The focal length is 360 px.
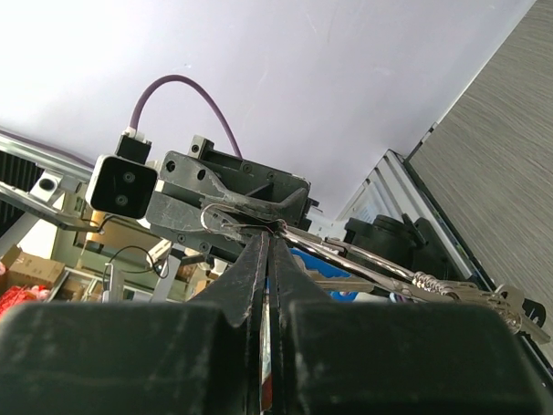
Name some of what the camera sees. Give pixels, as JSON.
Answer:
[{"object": "blue tag", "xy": [324, 267]}]

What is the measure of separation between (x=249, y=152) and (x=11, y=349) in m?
0.684

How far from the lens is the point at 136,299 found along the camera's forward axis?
703 mm

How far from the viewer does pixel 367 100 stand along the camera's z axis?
64.6 centimetres

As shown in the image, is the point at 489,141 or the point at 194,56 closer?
the point at 489,141

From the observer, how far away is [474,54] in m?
0.594

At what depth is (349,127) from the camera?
0.676 meters

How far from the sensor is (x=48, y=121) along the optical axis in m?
0.650

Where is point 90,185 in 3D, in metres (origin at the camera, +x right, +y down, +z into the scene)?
(-0.134, -0.016, 0.256)

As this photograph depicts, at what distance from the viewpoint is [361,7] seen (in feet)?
1.822

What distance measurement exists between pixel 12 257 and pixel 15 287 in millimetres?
353

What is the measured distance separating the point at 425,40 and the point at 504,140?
23.8 cm

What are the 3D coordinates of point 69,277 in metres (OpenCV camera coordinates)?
(-2.329, 0.792, 3.985)

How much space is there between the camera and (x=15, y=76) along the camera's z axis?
1.965ft

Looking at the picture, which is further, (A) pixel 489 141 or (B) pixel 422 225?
(B) pixel 422 225

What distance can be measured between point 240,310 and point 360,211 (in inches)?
26.35

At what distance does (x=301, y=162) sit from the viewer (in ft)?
2.364

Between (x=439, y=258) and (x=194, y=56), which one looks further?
(x=194, y=56)
